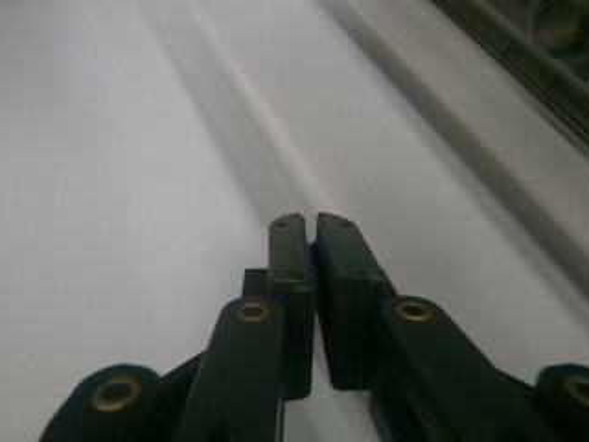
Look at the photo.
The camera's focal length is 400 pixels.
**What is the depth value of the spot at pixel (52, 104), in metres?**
0.16 metres

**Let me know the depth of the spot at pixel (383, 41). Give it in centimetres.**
17 centimetres

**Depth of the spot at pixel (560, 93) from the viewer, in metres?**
0.15 metres

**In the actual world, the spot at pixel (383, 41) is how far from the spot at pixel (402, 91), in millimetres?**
28 millimetres

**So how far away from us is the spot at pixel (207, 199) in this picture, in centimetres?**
14 centimetres

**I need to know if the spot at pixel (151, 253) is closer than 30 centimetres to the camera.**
Yep

